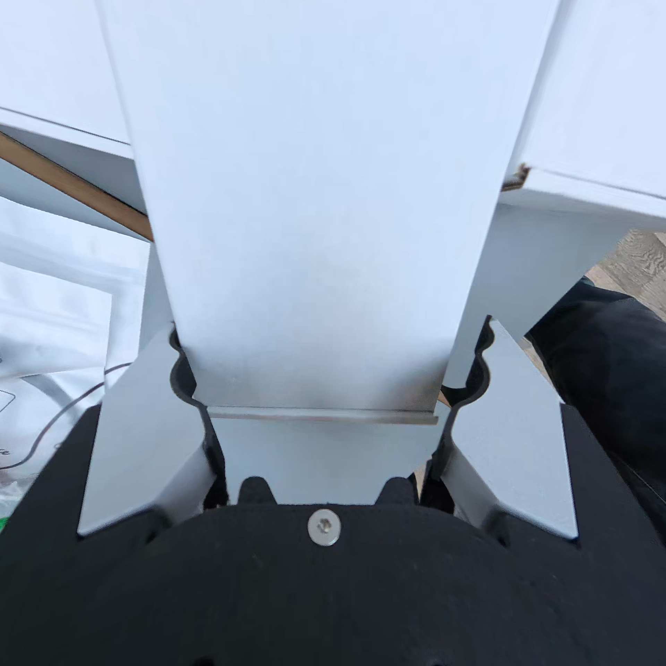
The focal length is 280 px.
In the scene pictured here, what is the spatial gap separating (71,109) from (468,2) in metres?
0.151

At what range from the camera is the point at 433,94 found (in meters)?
0.068

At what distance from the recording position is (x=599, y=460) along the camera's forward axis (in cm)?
6.5

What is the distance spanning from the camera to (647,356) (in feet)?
1.067

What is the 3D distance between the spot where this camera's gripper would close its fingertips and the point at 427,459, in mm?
165

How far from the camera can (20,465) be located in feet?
0.591

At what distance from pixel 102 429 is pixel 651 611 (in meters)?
0.115

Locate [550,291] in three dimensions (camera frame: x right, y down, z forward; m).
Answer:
(0.170, -0.032, 0.218)

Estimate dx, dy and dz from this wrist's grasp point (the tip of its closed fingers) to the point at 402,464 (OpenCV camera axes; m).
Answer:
(0.059, 0.126, 0.083)

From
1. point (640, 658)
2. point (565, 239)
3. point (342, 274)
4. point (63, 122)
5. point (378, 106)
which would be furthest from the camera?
point (565, 239)

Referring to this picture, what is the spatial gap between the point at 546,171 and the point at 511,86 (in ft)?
0.218

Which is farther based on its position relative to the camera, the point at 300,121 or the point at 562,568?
the point at 300,121

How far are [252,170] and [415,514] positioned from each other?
91 millimetres

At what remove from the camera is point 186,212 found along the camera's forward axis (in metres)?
0.082

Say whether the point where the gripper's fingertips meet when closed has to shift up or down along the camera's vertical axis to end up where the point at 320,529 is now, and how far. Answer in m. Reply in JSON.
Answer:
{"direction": "down", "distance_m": 0.051}

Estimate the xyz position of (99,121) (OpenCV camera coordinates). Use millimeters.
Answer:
(-99, -90, 119)

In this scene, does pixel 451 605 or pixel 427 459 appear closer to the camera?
pixel 451 605

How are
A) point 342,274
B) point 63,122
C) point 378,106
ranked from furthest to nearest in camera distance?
point 63,122 > point 342,274 > point 378,106

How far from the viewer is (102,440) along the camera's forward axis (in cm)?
7.0

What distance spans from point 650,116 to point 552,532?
5.44 inches

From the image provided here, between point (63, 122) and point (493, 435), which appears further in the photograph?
point (63, 122)

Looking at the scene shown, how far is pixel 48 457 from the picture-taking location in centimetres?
18.3

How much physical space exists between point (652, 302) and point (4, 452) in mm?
1630

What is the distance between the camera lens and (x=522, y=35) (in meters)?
0.062

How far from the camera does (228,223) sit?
8.4 cm

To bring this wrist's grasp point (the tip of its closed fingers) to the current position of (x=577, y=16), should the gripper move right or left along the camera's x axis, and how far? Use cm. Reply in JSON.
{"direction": "right", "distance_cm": 8.0}

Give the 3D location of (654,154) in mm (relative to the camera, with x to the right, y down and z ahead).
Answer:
(119, -66, 103)
